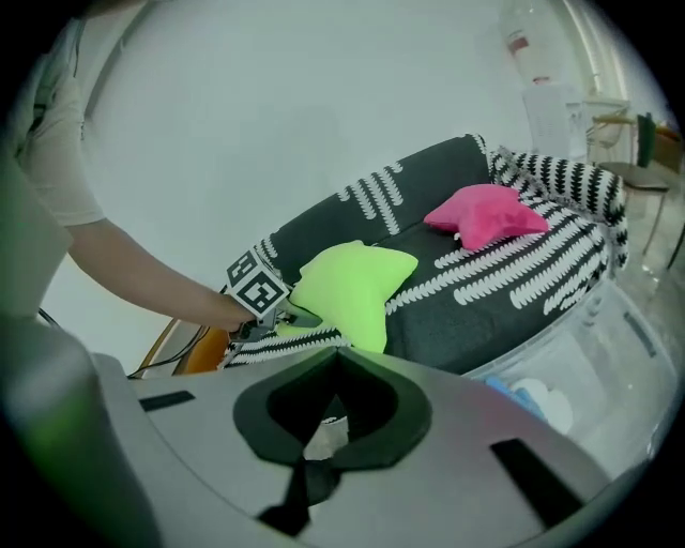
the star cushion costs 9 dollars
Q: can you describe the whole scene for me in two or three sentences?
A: a black and white patterned sofa sits against a plain wall, with a bright green star pillow and a pink one on it. an arm reaches in from the left, with a cube of black and white square markers near the wrist. there's a clear plastic bin in front of the sofa and a chair off in the background on the right.
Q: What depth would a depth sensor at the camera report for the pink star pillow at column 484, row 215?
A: 12.9 inches
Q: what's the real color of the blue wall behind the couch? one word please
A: white
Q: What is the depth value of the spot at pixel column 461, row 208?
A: 15.0 inches
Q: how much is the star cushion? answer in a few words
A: 9 dollars
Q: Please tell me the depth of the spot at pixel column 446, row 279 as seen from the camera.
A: 14.9 inches
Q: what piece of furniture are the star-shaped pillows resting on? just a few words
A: a black and white sofa
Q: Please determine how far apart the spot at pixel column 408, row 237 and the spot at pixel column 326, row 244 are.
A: 14.2 inches
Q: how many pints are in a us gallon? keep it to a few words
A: 8 pints
